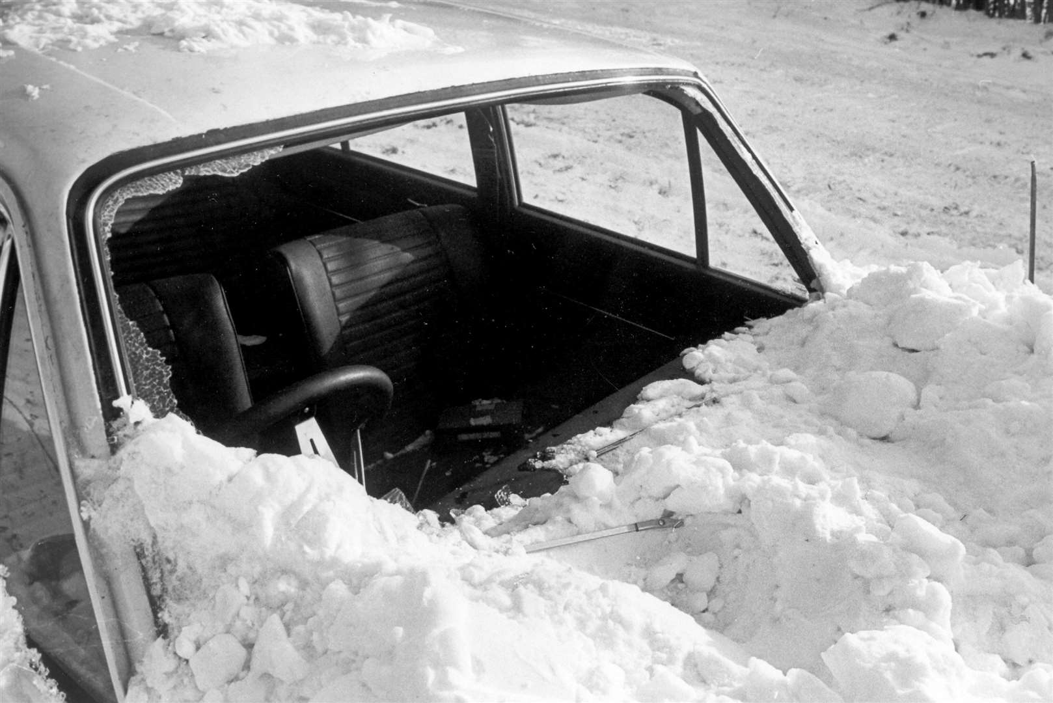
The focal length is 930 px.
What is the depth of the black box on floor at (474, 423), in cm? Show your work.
Edges: (437, 422), (523, 418)
True size ≈ 27.1 cm
Apparent size = √((523 - 437)² + (422 - 418)²) = 86 px
Depth = focal length · true size / apparent size = 930 · 27.1 / 86 = 293.1 cm
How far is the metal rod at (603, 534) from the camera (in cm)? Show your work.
Edges: (525, 548), (684, 520)
True size ≈ 31.3 cm
Apparent size = √((684 - 525)² + (548 - 520)²) = 161 px
Depth = focal length · true size / apparent size = 930 · 31.3 / 161 = 180.8 cm
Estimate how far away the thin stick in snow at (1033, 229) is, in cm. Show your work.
Edges: (1034, 160), (1031, 282)
True size ≈ 35.3 cm
Apparent size = √((1034 - 1031)² + (282 - 160)²) = 122 px
Depth = focal length · true size / apparent size = 930 · 35.3 / 122 = 269.1 cm
